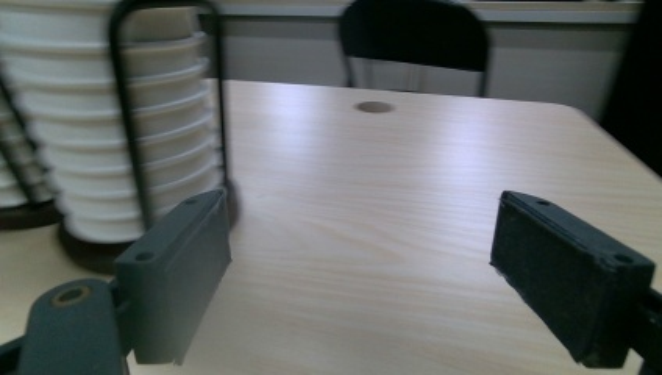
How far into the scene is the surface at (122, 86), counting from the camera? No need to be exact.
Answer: 5 inches
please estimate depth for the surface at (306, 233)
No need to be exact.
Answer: 8 inches
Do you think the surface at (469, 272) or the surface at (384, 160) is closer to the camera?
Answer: The surface at (469, 272)
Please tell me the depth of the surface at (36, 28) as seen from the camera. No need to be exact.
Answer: 5 inches
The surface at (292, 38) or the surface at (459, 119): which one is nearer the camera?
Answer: The surface at (459, 119)
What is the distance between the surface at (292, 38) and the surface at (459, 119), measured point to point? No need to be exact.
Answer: 53 inches
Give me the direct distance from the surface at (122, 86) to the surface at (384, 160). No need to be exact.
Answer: 8 inches
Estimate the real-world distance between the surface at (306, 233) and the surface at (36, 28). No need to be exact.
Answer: 6 inches
